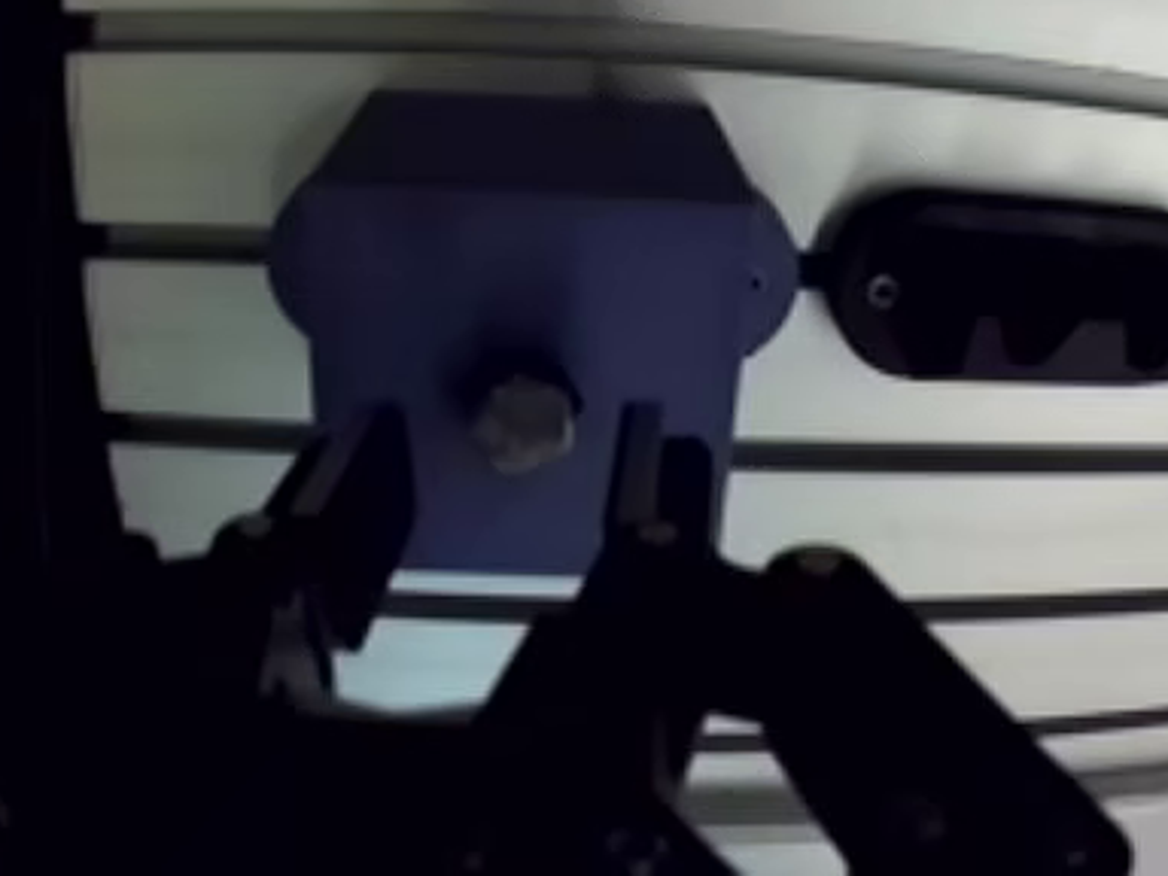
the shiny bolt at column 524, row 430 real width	1.8cm
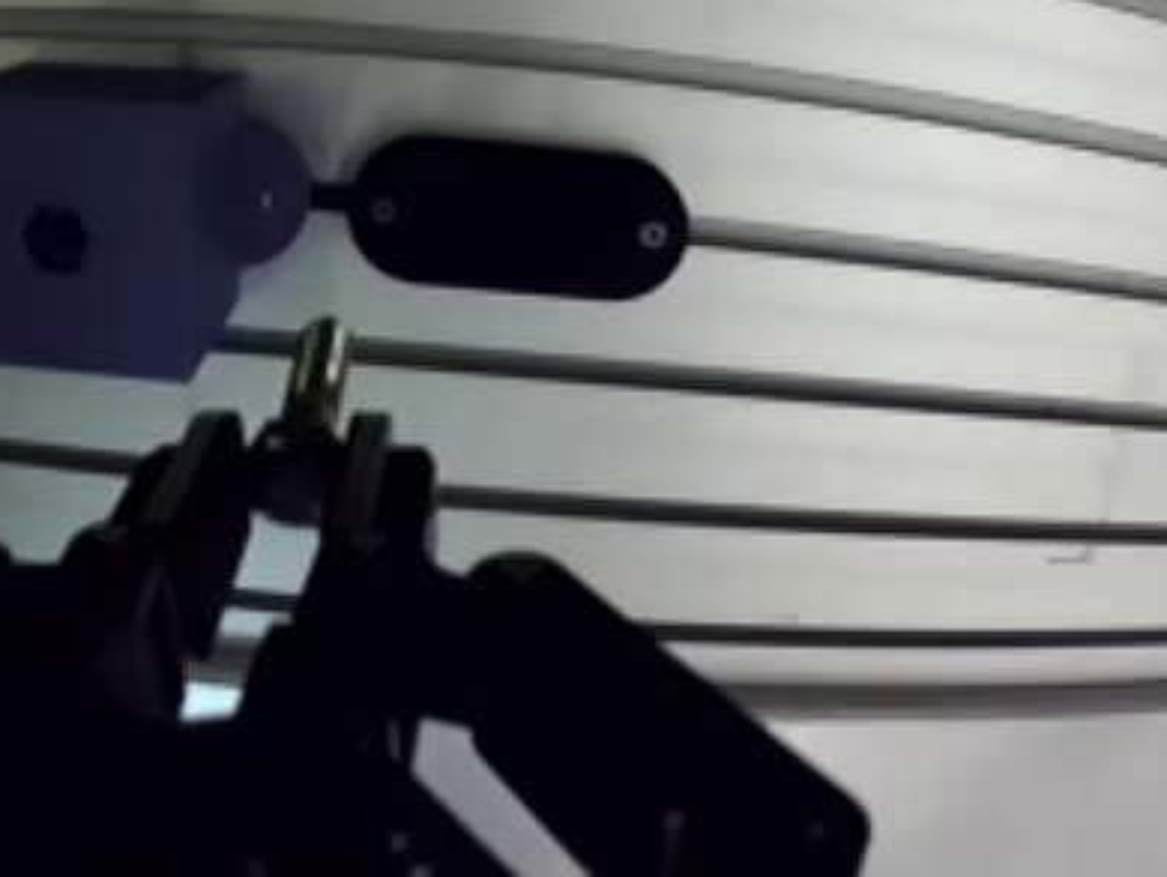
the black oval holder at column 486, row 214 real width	4.4cm
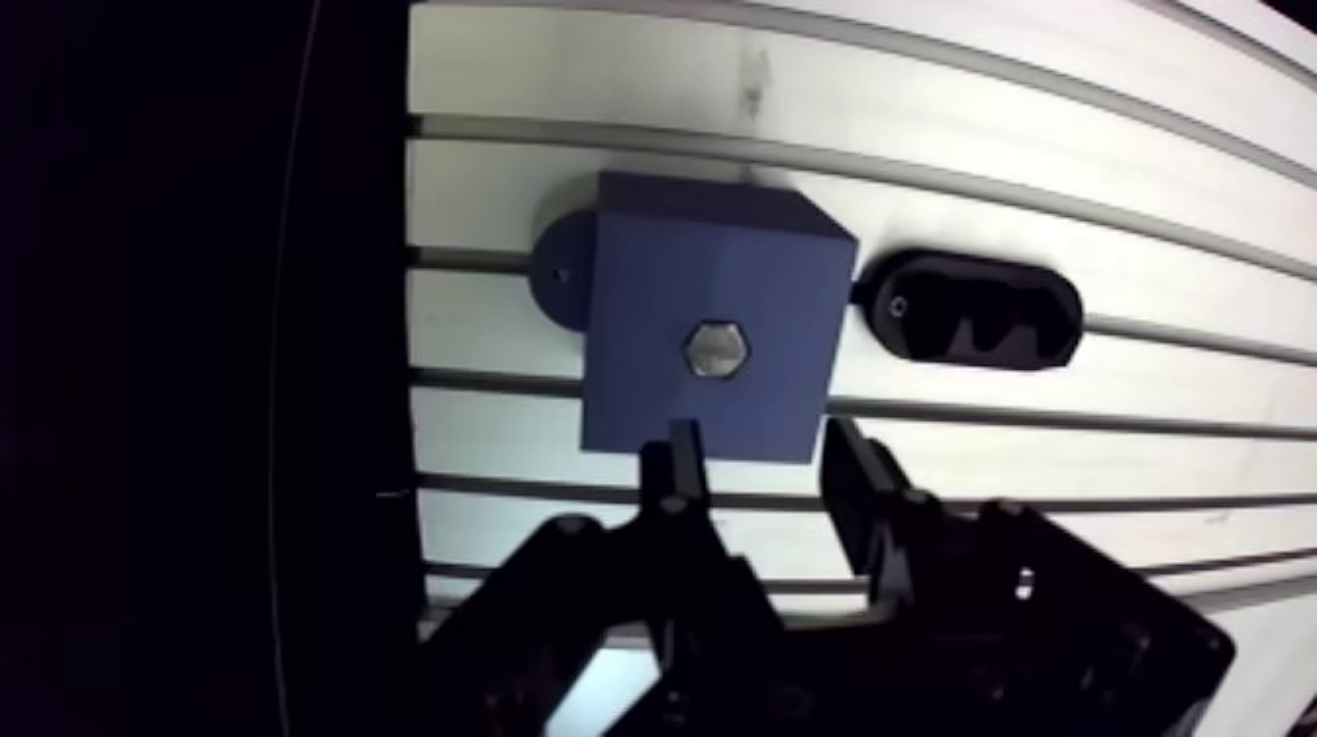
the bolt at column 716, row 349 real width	1.8cm
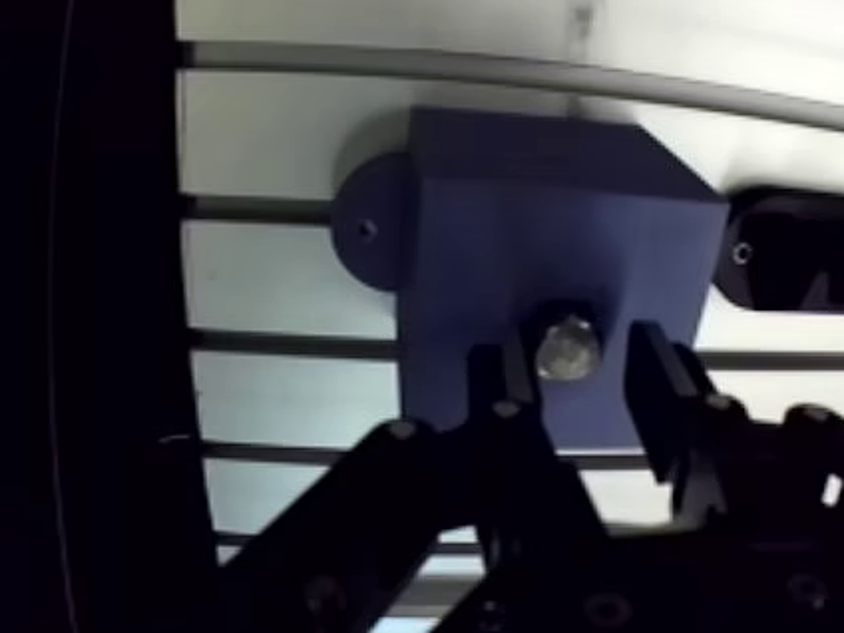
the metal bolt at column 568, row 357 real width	1.5cm
